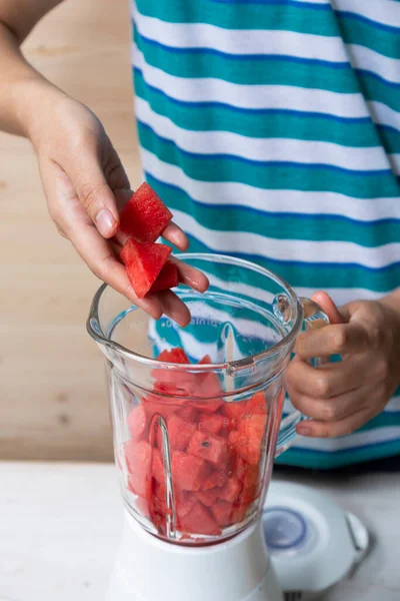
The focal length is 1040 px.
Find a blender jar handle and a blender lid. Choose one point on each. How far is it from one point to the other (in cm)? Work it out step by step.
Blender jar handle: at (297, 417), depth ~ 73.5 cm
Blender lid: at (310, 540), depth ~ 77.1 cm
Offset across the image ~ 9.6 cm
Depth offset = 77.1 - 73.5 = 3.6 cm
Straight-line distance = sqrt(offset across the image**2 + depth offset**2) = sqrt(9.6**2 + 3.6**2) = 10.3 cm
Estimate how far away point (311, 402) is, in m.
0.794
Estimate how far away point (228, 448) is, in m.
0.645
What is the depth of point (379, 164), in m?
0.835
